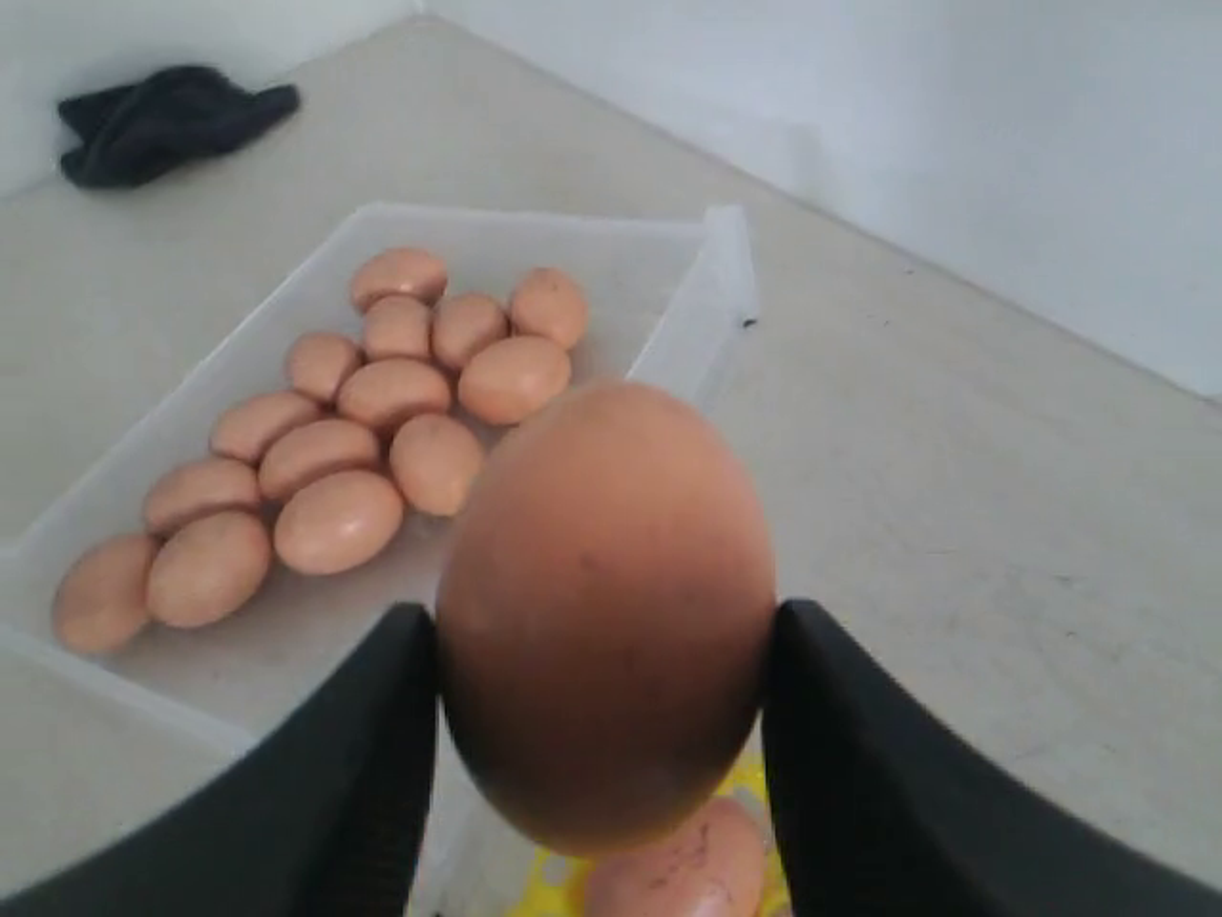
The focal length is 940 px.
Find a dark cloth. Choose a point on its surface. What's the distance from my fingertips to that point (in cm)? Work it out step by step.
Where the fingertips would meet: pixel (603, 669), depth ~ 12.0 cm
Dark cloth: pixel (163, 119), depth ~ 77.7 cm
Ahead = object depth - fingertip depth = 77.7 - 12.0 = 65.7 cm
Right of the fingertips ~ -36.3 cm
Down from the fingertips ~ -27.7 cm
Straight-line distance = sqrt(ahead**2 + right**2 + down**2) = sqrt(65.7**2 + (-36.3)**2 + (-27.7)**2) = 80.0 cm
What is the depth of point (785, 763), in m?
0.11
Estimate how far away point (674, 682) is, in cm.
10.4
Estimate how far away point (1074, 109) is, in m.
0.40
